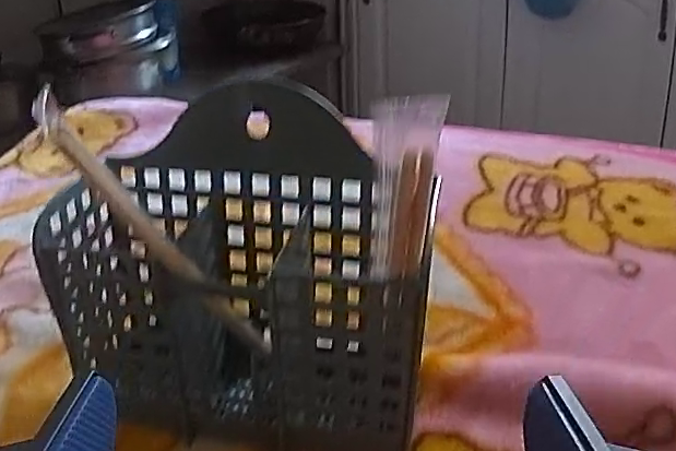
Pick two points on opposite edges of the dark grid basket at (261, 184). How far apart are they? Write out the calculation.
Physical size: about 17.3 cm
Edge pixels: (208, 434), (259, 84)
Size in the image = sqrt((259 - 208)^2 + (434 - 84)^2) = 354 px
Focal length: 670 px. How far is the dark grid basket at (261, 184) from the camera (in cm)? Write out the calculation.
Depth = focal length * physical size / size in the image = 670 * 17.3 / 354 = 32.7 cm
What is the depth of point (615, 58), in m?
1.415
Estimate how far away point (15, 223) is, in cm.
54.6
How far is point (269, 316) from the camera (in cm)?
27.5
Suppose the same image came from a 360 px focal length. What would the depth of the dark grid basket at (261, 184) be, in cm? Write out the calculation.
Depth = focal length * physical size / size in the image = 360 * 17.3 / 354 = 17.6 cm
